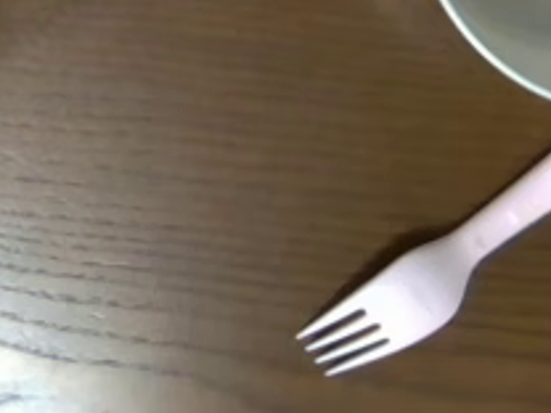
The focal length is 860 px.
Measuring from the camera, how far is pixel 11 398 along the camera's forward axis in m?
0.271

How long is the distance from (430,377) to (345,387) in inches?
1.06

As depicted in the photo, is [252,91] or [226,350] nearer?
[252,91]

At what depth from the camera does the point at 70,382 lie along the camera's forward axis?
0.272 meters

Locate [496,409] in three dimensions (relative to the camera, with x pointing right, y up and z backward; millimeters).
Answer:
(69, -64, -293)

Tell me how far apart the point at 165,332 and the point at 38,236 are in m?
0.050

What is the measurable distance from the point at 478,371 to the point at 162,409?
0.330 ft

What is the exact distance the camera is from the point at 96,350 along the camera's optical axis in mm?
270

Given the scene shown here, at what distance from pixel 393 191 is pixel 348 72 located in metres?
0.039

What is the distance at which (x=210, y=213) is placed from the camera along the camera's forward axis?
0.861 feet

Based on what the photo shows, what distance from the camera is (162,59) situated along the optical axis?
248mm

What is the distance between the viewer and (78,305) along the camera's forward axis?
265 millimetres

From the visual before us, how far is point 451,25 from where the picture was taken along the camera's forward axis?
257mm

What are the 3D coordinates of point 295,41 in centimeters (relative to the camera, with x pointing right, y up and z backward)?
(0.5, 4.8, -25.2)

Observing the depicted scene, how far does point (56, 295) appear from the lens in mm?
263

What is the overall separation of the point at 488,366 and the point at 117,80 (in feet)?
0.484

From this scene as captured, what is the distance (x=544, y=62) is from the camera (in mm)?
240

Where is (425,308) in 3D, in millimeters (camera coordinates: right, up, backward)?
(43, -30, -269)

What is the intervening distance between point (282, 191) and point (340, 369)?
6.1cm
